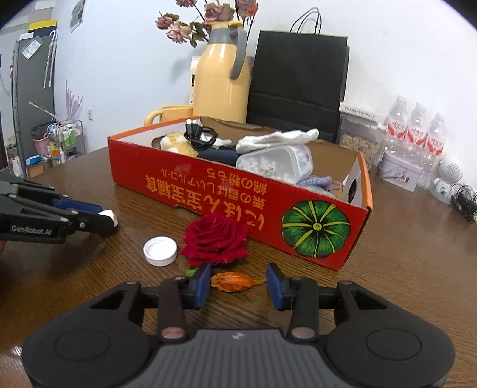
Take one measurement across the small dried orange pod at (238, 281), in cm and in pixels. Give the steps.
Actual size ~ 1.5 cm
Endpoints: (238, 272), (238, 292)
Apparent size = 292 - 272 = 20 px
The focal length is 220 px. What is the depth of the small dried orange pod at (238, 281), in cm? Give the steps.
Depth = focal length * actual size / apparent size = 220 * 1.5 / 20 = 16.5 cm
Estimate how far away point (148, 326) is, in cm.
12.8
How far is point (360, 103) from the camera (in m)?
0.506
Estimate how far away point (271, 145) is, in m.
0.208
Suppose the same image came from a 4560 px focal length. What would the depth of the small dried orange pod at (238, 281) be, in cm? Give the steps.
Depth = focal length * actual size / apparent size = 4560 * 1.5 / 20 = 342.0 cm
